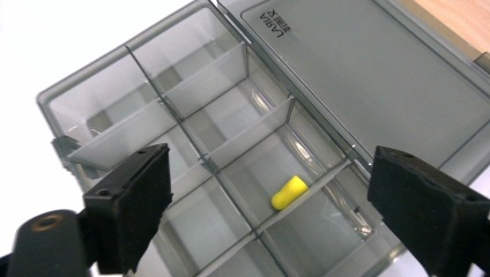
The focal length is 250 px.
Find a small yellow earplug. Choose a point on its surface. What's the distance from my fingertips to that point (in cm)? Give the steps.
Where the fingertips would meet: pixel (264, 153), depth ≈ 11.2 cm
Small yellow earplug: pixel (295, 187), depth ≈ 15.8 cm
Forward = object depth − fingertip depth = 15.8 − 11.2 = 4.6 cm
Right of the fingertips ≈ 2.3 cm
Down from the fingertips ≈ 2.4 cm
Straight-line distance = √(forward² + right² + down²) = √(4.6² + 2.3² + 2.4²) = 5.7 cm
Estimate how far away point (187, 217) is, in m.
0.169
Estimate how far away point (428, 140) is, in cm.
16.9
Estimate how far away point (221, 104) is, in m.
0.192
